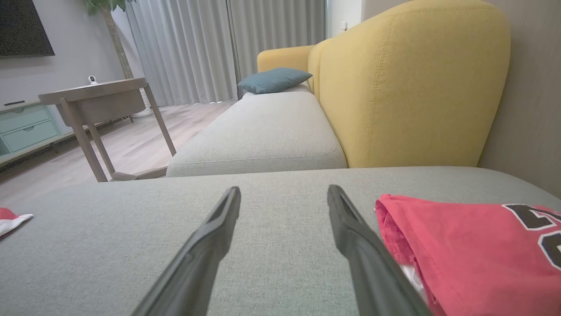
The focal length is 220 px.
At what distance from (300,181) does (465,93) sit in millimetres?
403

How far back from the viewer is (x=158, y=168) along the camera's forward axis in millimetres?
1463

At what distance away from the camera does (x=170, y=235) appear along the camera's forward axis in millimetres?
293

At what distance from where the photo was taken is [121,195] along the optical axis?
428 mm

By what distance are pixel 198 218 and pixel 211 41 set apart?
3.809 metres

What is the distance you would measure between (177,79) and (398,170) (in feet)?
13.353

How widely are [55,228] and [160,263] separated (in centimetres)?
24.3

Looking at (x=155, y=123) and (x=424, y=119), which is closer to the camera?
(x=424, y=119)

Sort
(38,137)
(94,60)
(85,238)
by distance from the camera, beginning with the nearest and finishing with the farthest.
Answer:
1. (85,238)
2. (38,137)
3. (94,60)

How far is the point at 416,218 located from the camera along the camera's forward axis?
0.749 feet

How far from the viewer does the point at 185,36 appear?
3.295 m

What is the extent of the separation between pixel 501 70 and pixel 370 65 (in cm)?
26.3

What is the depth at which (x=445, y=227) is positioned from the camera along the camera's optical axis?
0.218 metres

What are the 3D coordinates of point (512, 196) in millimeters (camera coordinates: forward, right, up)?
(328, 368, -33)

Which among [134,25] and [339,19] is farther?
[134,25]

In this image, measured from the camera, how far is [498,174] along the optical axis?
402mm

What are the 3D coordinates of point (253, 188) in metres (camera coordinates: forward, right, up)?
(0.390, -0.050, -0.022)

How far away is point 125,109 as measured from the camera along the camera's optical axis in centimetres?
101.0

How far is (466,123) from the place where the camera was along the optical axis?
475mm

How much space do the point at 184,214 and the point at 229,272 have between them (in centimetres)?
14.3

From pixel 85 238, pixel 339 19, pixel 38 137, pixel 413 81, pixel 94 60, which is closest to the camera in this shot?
pixel 85 238

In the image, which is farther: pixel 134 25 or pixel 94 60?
pixel 134 25

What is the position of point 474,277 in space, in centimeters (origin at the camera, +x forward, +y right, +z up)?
(16.2, 15.1, -7.9)
